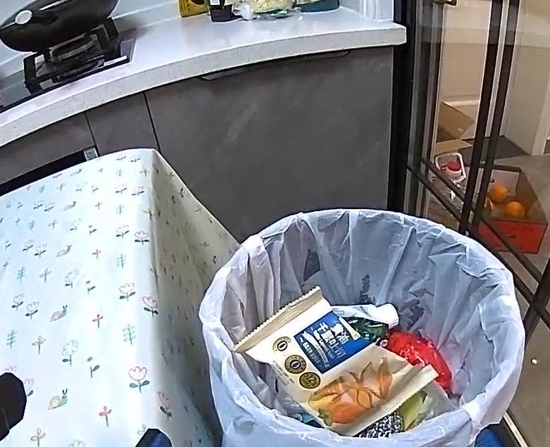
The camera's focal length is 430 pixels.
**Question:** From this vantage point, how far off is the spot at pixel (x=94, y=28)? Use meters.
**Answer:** 0.922

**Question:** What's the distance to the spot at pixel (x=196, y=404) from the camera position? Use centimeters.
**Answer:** 35.8

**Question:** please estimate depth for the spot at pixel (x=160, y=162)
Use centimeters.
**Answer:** 62.5

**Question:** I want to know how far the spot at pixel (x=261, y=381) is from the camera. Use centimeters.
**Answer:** 32.3

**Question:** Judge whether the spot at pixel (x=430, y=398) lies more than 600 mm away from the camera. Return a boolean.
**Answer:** false

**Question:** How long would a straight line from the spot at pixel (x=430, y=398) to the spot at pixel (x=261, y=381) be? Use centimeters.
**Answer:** 15.2

